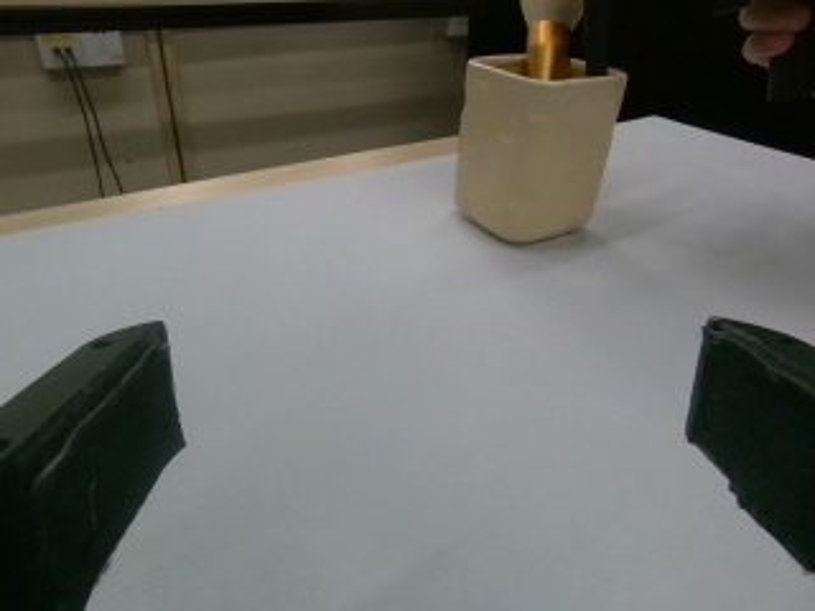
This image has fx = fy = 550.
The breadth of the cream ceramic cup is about 99 millimeters.
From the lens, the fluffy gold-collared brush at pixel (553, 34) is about 366 millimeters away.
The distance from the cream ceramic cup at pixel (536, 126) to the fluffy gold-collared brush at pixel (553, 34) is 86 millimeters.
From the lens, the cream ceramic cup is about 329 millimeters away.
